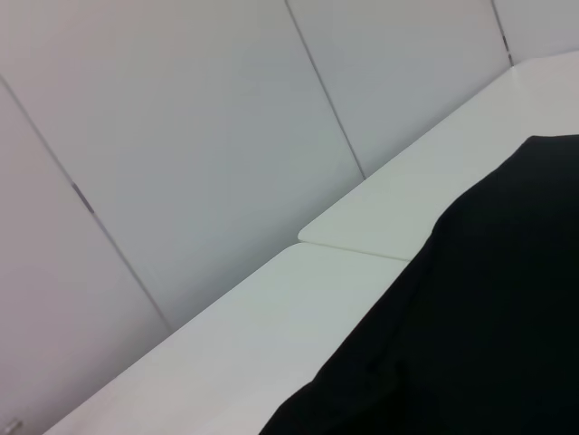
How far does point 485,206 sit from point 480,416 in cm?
29.6

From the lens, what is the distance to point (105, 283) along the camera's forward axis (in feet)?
2.468

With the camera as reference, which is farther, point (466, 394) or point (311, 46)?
point (311, 46)

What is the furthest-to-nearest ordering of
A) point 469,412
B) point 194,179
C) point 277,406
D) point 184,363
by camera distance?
point 194,179, point 184,363, point 277,406, point 469,412

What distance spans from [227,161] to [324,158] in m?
0.165

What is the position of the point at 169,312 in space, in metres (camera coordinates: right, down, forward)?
(-0.182, 0.135, 0.799)

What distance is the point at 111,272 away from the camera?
2.475 feet

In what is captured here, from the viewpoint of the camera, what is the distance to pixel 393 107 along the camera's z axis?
928 mm

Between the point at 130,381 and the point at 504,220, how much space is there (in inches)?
18.55

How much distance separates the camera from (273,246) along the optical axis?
859mm

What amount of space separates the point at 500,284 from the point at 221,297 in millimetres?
399

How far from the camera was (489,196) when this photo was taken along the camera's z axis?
0.633m

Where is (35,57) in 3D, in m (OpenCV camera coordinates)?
(-0.314, -0.196, 0.671)

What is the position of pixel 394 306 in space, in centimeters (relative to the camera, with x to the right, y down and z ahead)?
(9.6, 8.4, 53.0)

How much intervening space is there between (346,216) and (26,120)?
1.436 feet

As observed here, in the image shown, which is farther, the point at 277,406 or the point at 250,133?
the point at 250,133

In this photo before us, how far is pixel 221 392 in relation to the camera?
0.556 m

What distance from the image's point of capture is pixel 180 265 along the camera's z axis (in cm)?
79.7

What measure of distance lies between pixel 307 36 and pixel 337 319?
1.508 ft

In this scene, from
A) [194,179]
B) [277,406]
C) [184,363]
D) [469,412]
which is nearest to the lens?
[469,412]

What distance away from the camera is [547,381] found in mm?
375

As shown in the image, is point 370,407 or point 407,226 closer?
point 370,407

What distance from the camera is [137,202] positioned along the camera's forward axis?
75.6 cm
